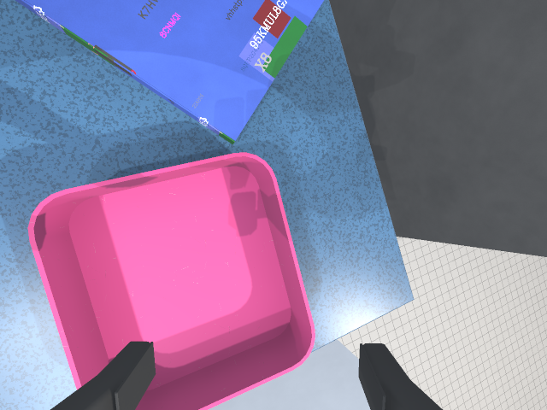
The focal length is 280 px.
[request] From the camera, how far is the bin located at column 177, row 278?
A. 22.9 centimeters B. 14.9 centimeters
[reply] A
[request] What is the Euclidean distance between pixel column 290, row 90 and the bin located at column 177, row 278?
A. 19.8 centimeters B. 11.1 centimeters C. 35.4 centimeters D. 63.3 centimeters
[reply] A
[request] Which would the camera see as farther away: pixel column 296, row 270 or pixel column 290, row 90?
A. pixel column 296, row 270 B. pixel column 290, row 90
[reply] B
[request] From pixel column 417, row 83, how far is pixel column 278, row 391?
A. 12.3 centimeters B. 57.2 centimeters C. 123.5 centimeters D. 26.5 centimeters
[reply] B
